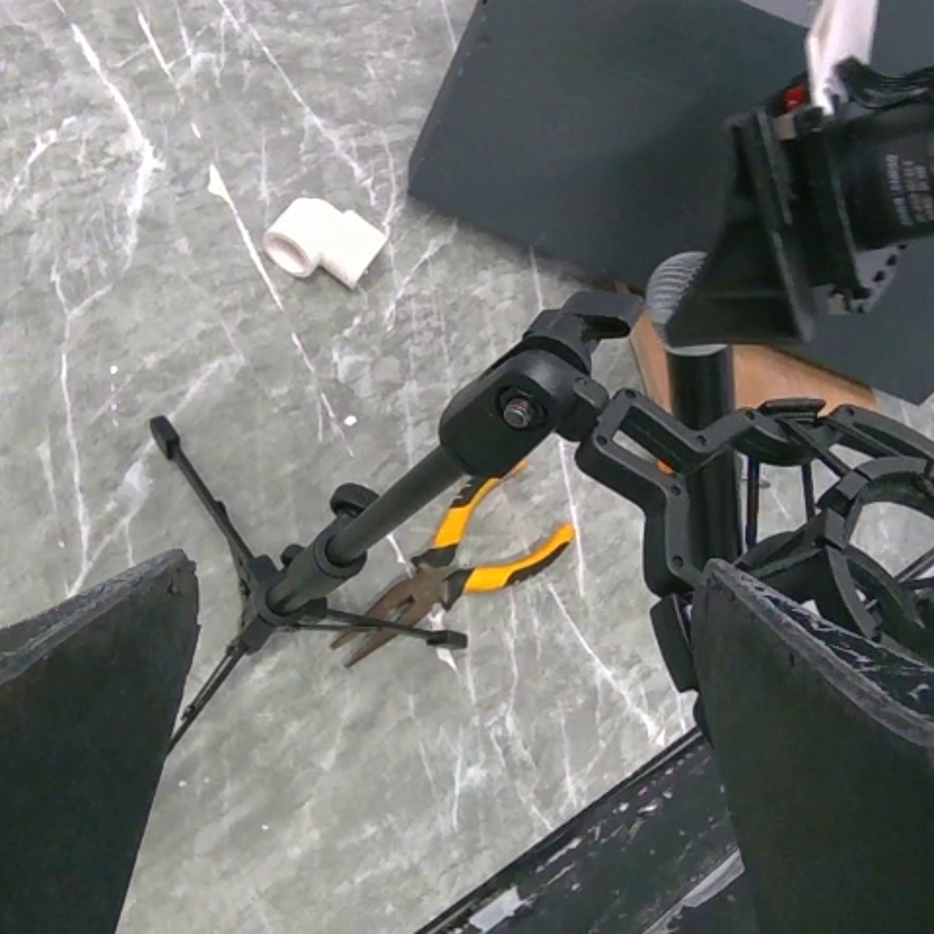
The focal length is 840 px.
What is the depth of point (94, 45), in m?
0.492
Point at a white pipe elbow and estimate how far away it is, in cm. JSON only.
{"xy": [323, 238], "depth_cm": 48.3}
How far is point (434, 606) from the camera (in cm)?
46.8
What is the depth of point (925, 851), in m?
0.071
